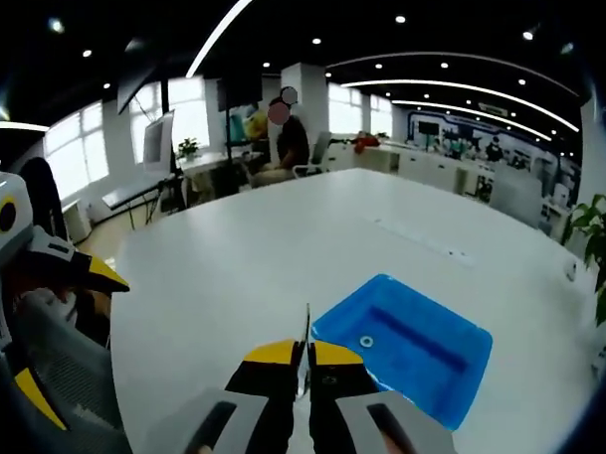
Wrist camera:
Let me check the distance from pixel x=446, y=178 to pixel x=321, y=101.
(A) 1.857 m
(B) 1.182 m
(C) 4.585 m
(D) 2.918 m
D
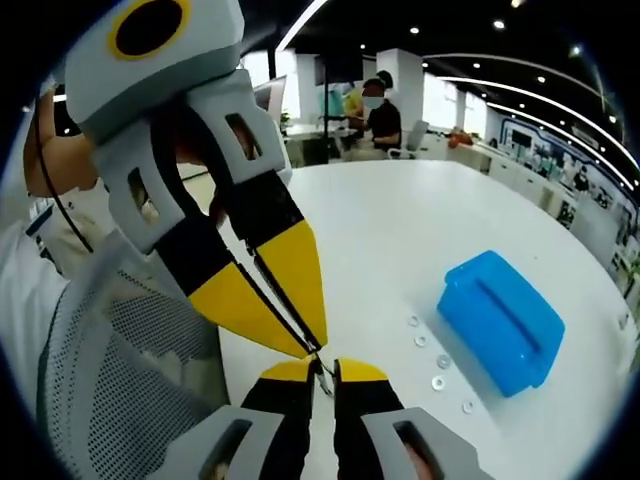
Let me check the distance from pixel x=465, y=102 to pixel x=407, y=403.
(A) 3.173 m
(B) 6.325 m
B
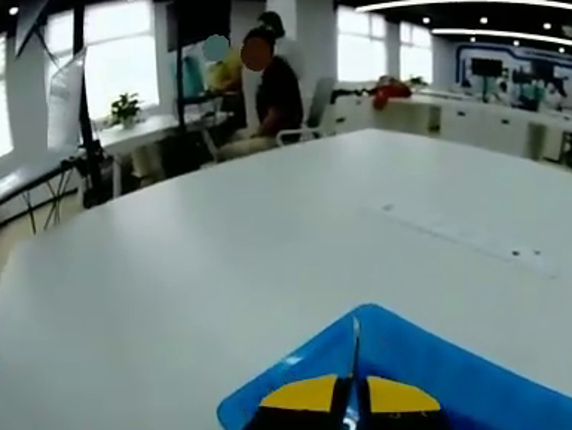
Let me check the distance from pixel x=107, y=94 to pixel x=495, y=43.
(A) 6.518 m
(B) 11.074 m
A
